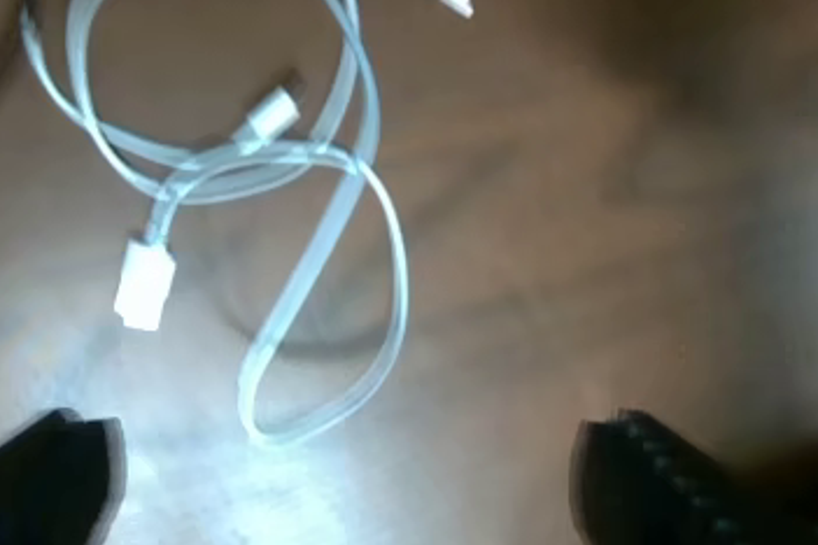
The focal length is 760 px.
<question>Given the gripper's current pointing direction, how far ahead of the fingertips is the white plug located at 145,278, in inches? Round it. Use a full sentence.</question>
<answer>The fingertips would come level with the white plug located at 145,278 after a forward move of 6 in.</answer>
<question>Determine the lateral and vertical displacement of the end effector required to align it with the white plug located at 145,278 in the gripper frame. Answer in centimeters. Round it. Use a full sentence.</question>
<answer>In the gripper's frame, pointing the fingers straight at the white plug located at 145,278 calls for a shift of 7 cm to the left and 7 cm down.</answer>
